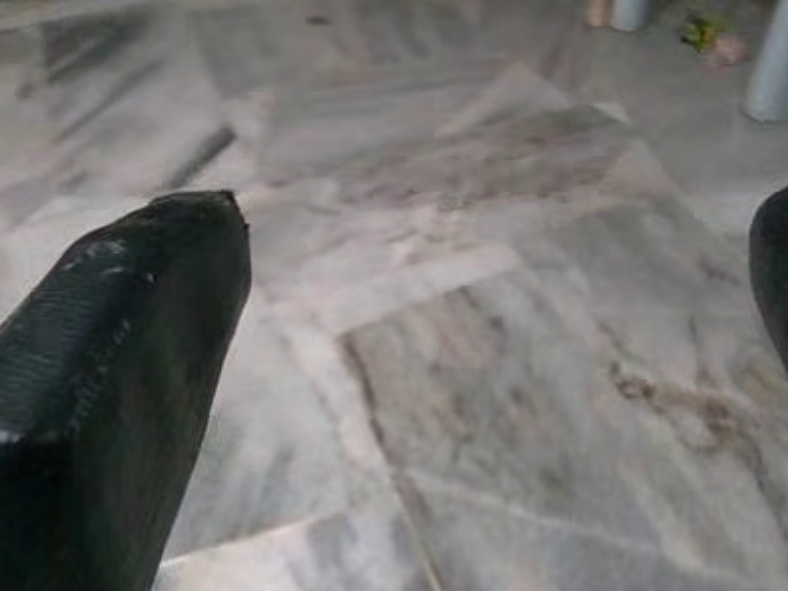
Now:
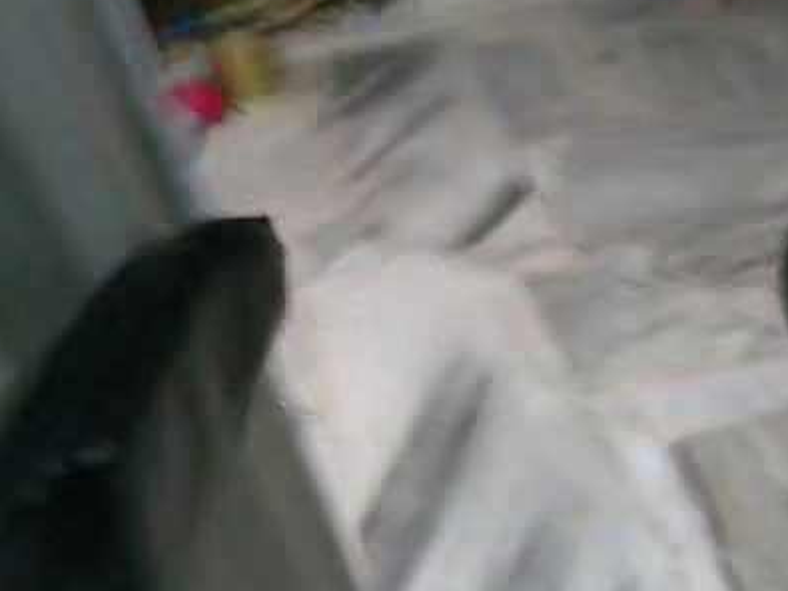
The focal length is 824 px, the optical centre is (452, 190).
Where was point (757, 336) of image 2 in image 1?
[420, 243]
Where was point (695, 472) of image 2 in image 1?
[355, 354]
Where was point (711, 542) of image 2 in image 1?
[363, 406]
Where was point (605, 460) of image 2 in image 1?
[280, 354]
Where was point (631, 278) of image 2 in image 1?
[318, 206]
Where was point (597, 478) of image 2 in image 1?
[271, 369]
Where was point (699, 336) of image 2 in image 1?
[372, 248]
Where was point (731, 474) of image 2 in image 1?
[386, 352]
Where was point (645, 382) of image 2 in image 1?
[321, 289]
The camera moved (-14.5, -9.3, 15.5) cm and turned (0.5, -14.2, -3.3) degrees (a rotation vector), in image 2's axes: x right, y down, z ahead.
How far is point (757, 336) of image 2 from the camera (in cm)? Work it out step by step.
Match in image 1: (420, 243)
Lens distortion: small
With the camera's turn undone = (420, 243) rotated by (-0.5, 14.2, 3.3) degrees = (623, 255)
Parallax in x = 623 - 757 = -134 px
Pixels from centre = 623 - 452 = 171 px
Depth = (focal length · move right - pixels from centre · move ahead) / parallax = (824 · (-14.5) - 171 · 15.5) / (-134) = (-11948 - 2650.5) / (-134) = -14598.5 / (-134) = 108.9 cm
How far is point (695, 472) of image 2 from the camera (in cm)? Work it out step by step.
Match in image 1: (355, 354)
Lens distortion: small
With the camera's turn undone = (355, 354) rotated by (-0.5, 14.2, 3.3) degrees = (551, 362)
Parallax in x = 551 - 695 = -144 px
Pixels from centre = 551 - 452 = 99 px
Depth = (focal length · move right - pixels from centre · move ahead) / parallax = (824 · (-14.5) - 99 · 15.5) / (-144) = (-11948 - 1534.5) / (-144) = -13482.5 / (-144) = 93.6 cm
